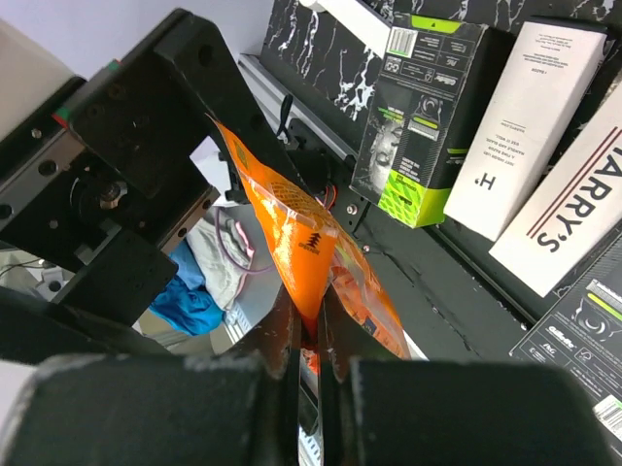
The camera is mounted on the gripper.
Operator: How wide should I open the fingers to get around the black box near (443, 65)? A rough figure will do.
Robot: I'd estimate 11 centimetres.
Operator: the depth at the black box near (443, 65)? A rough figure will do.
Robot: It's roughly 32 centimetres from the lens.
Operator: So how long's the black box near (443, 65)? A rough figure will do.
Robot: Looks like 18 centimetres.
